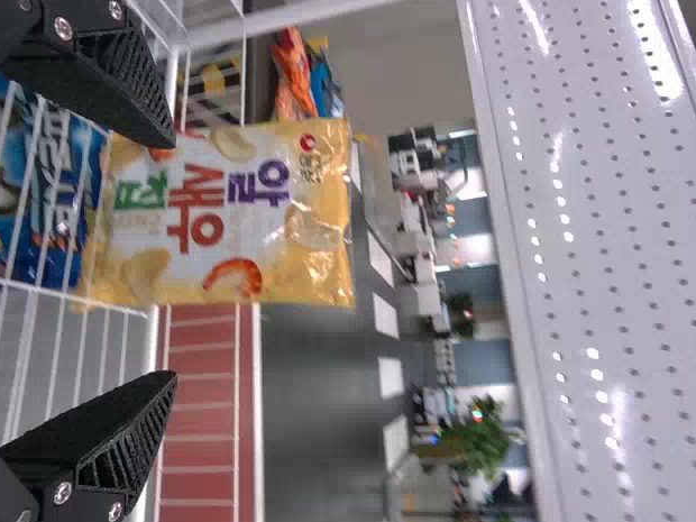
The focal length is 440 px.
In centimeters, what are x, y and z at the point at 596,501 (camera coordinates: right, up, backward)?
(17.4, -16.9, -30.7)

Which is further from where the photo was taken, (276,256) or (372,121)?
(372,121)

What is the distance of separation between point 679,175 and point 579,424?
0.22m

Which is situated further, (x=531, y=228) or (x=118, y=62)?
(x=531, y=228)

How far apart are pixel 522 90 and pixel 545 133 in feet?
0.16

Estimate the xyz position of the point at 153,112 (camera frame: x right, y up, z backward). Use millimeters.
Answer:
(-55, 42, -124)

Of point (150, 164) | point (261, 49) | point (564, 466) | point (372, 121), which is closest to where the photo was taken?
point (564, 466)

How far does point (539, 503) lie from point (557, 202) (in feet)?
0.77

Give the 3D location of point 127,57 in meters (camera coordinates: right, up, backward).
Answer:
(-0.055, 0.051, -0.109)

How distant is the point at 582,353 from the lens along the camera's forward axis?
0.34m

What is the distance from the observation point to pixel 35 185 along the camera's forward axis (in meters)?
0.41

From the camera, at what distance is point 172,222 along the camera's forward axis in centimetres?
37.4

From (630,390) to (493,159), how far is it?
0.706ft

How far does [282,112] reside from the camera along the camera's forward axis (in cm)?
127.8

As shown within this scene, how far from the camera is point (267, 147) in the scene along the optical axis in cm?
39.6

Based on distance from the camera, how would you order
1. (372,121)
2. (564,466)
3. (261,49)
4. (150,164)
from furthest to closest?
1. (372,121)
2. (261,49)
3. (150,164)
4. (564,466)

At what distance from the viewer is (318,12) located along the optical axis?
50.4cm

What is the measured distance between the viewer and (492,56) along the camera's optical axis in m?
0.42

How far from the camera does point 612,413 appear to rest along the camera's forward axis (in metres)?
0.32

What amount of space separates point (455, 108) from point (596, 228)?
2.17 metres

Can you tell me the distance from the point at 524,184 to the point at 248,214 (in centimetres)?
24.0

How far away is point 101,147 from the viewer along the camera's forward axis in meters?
0.43

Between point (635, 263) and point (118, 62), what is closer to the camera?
point (118, 62)
